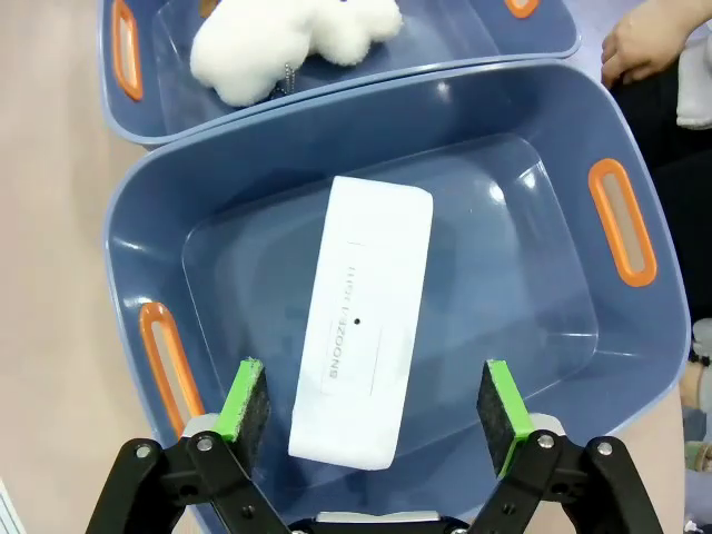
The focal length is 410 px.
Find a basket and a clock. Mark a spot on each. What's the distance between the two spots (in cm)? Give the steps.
Basket: at (623, 228), depth ≈ 21.3 cm
Clock: at (362, 334), depth ≈ 16.8 cm
Difference across the image ≈ 17.2 cm
Depth difference = 21.3 − 16.8 = 4.5 cm
Distance = √(difference across the image² + depth difference²) = √(17.2² + 4.5²) = 17.8 cm
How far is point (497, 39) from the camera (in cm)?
26.8
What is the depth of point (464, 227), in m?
0.26
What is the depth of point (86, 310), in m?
0.24
